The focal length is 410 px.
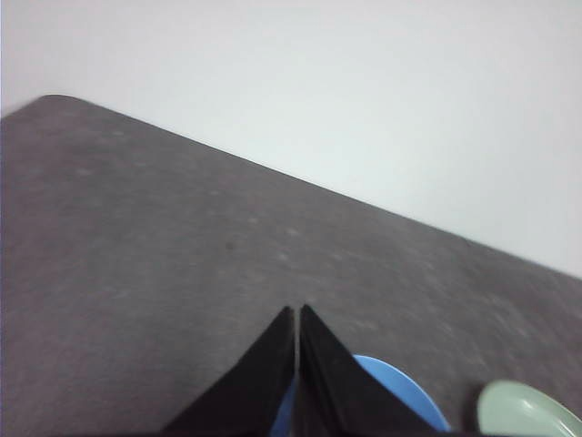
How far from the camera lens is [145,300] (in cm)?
41.9

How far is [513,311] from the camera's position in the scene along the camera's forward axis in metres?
0.72

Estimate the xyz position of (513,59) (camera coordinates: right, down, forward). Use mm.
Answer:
(361, -267, 695)

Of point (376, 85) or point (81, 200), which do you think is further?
point (376, 85)

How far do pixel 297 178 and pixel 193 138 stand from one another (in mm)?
208

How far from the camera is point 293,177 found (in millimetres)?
799

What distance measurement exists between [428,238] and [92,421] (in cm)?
67.6

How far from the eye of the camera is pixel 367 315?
0.55 m

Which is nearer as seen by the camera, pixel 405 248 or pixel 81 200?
pixel 81 200

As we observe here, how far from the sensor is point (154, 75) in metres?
0.68

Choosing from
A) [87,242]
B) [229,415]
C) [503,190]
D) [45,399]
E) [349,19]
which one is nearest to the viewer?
[229,415]

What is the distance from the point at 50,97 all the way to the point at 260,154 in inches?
13.82

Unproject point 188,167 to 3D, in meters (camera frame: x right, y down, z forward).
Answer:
(-0.177, -0.083, 0.670)

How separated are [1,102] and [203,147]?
336mm

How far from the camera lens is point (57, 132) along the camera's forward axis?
597mm

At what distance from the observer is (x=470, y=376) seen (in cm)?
53.7

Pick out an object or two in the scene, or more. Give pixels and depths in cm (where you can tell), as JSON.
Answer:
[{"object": "green plate", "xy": [524, 414], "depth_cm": 51.0}, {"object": "blue bowl", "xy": [401, 397]}]

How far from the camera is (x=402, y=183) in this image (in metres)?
0.82
